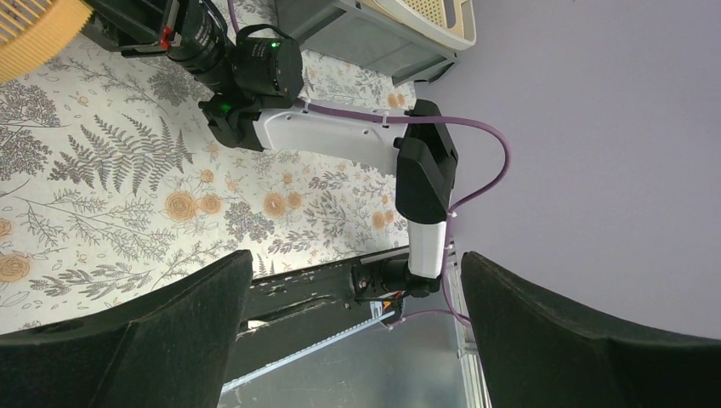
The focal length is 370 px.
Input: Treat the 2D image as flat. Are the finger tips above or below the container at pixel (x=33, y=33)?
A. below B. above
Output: A. below
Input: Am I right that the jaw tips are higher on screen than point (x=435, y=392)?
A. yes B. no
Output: A. yes
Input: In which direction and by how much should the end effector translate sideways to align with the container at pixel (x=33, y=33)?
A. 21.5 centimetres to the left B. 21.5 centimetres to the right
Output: A. 21.5 centimetres to the left
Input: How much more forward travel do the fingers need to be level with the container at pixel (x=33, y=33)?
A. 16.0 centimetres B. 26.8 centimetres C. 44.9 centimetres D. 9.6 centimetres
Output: A. 16.0 centimetres
